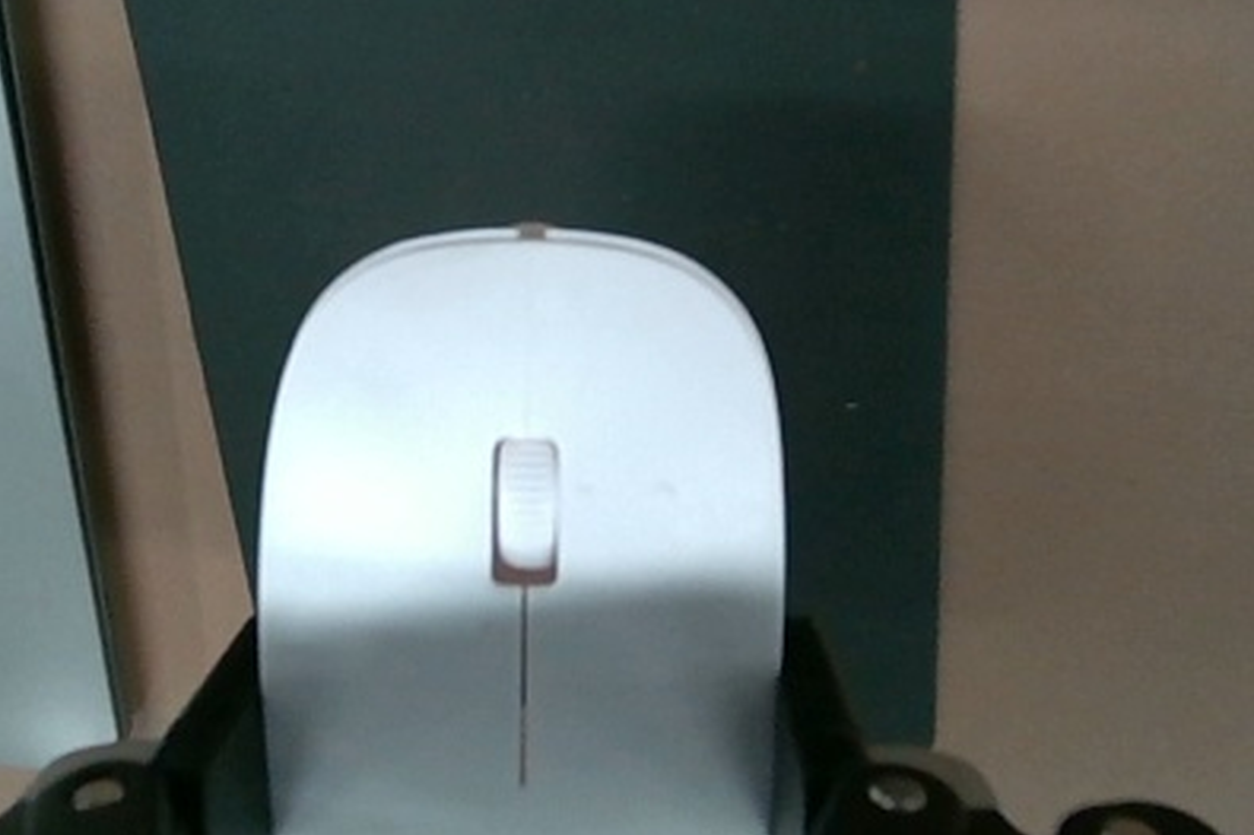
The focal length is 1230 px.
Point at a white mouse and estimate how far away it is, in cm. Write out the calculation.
Location: (522, 531)
Edge pixels: (258, 612), (782, 612)
Apparent size = 782 - 258 = 524 px
Physical size ~ 5.5 cm
Depth = focal length * physical size / apparent size = 1230 * 5.5 / 524 = 12.9 cm
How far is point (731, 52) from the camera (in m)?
0.24
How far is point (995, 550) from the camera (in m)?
0.28
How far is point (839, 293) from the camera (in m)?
0.26
